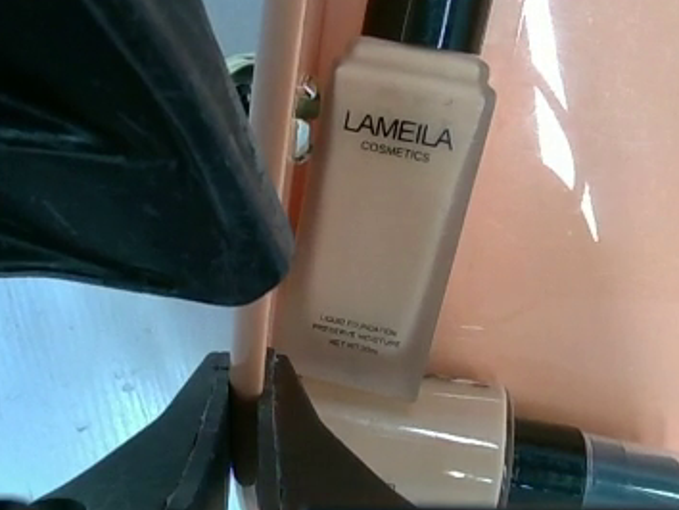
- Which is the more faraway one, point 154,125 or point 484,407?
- point 484,407
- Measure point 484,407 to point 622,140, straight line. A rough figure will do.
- 65 mm
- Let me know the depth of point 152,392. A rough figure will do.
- 284 mm
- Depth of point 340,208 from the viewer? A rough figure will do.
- 146 mm
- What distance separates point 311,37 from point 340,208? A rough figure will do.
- 34 mm
